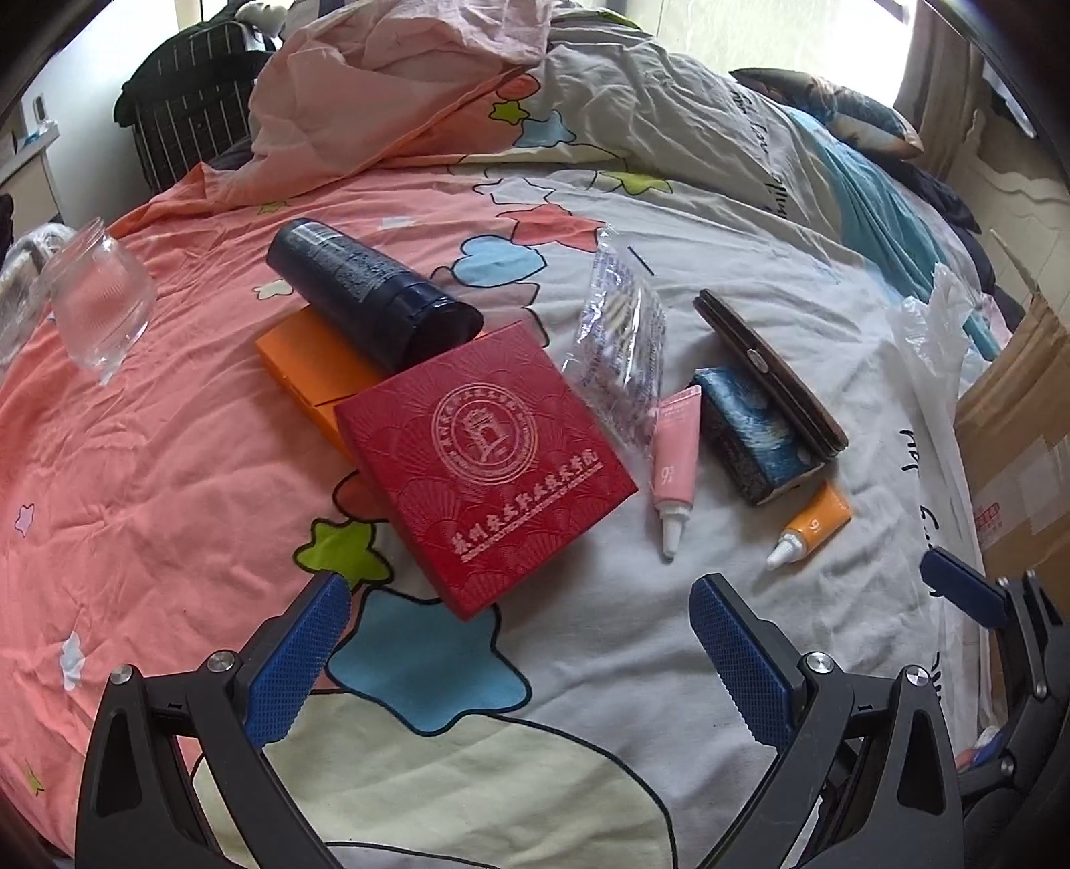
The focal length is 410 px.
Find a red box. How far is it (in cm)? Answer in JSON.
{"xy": [485, 462], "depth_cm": 11.4}
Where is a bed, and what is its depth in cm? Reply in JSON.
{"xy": [602, 669], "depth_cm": 12.8}
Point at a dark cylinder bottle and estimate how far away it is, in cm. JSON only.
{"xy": [372, 298], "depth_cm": 14.0}
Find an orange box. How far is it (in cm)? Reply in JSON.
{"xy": [315, 371], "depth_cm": 15.6}
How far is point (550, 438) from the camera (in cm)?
12.3
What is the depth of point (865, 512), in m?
0.157
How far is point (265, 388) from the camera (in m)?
0.174
